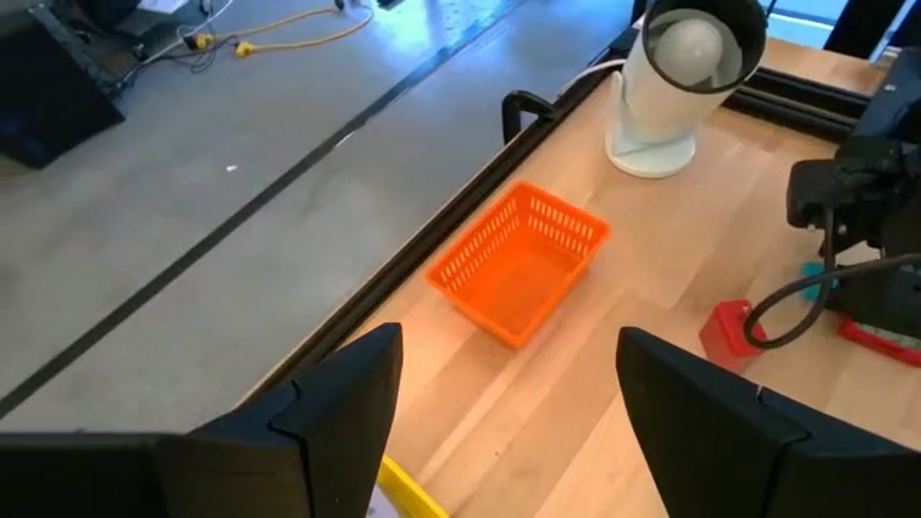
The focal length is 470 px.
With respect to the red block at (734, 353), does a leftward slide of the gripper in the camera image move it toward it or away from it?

away from it

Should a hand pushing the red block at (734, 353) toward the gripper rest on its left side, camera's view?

no

